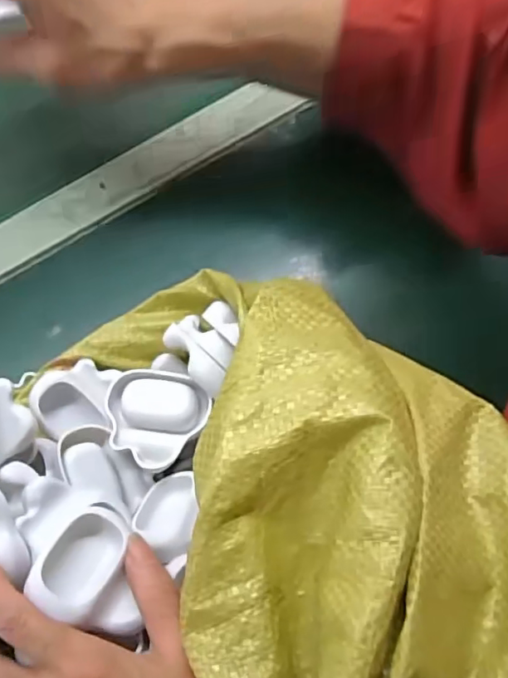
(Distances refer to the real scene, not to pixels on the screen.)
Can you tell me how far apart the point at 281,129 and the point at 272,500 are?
0.332 meters

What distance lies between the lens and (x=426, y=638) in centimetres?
17.3

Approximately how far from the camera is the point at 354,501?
0.654ft

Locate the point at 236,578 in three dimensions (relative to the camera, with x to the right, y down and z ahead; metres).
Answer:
(-0.006, 0.098, 0.198)

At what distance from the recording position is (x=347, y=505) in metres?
0.202

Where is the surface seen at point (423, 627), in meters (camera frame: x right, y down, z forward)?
(0.059, 0.102, 0.174)

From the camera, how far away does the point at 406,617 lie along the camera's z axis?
17.5 cm

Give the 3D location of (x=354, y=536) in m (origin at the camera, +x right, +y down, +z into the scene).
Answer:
(0.036, 0.076, 0.191)

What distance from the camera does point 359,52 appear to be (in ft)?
1.276

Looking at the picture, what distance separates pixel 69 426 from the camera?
1.097ft

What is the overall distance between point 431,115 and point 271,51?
10.1cm

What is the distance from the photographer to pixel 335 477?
0.214 meters

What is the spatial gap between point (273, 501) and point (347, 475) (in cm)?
3.0

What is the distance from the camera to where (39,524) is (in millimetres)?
256

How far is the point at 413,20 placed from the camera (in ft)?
1.231

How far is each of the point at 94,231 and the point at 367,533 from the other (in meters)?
0.323
